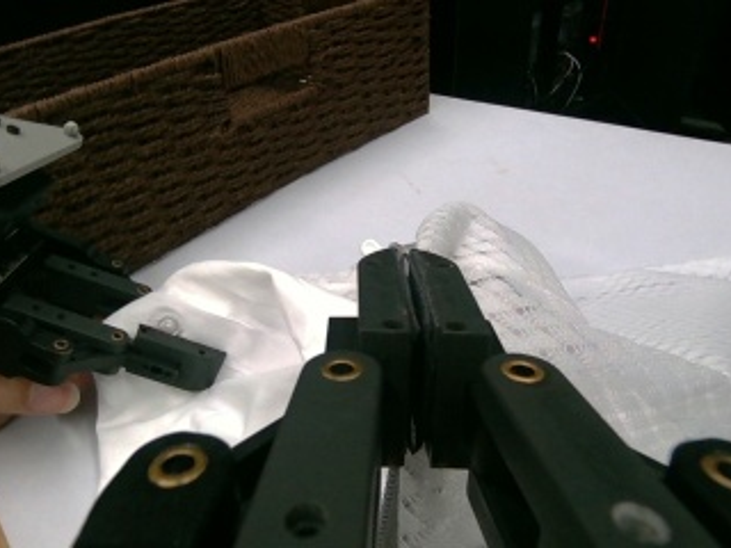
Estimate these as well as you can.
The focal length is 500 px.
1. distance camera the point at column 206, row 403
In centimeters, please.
around 22.8 centimeters
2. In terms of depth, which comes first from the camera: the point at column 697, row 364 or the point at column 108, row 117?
the point at column 697, row 364
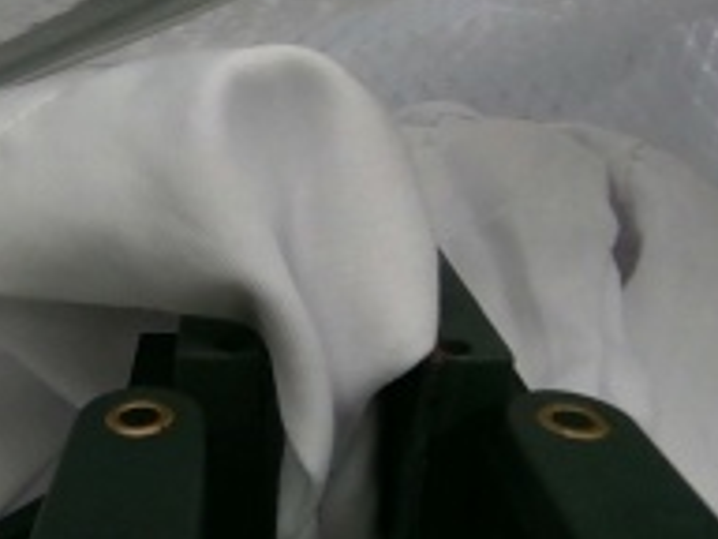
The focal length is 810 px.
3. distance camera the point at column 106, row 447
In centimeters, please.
around 6.6 centimeters
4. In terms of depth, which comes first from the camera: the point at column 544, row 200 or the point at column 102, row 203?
the point at column 102, row 203
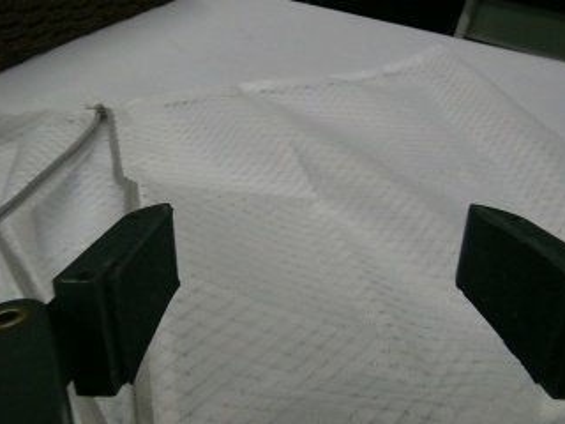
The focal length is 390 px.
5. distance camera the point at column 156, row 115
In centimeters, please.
around 28.2 centimeters
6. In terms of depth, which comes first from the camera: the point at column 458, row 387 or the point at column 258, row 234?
the point at column 458, row 387
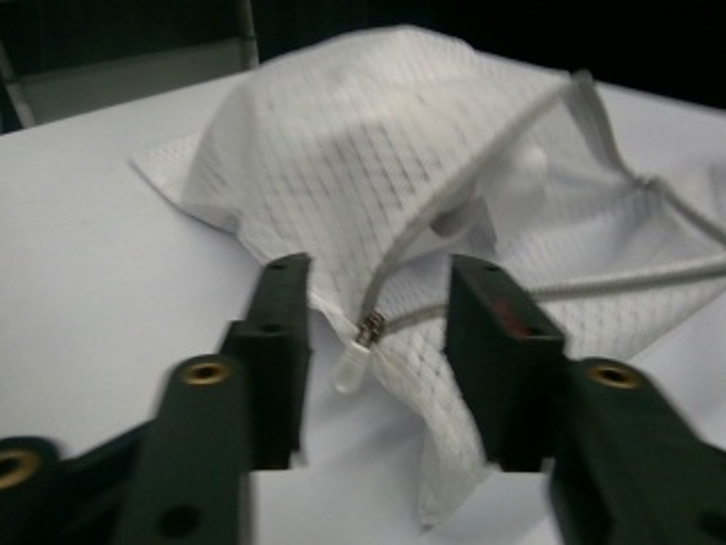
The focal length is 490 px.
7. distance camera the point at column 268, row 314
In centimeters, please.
around 8.2 centimeters
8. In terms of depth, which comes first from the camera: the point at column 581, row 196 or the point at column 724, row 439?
the point at column 724, row 439
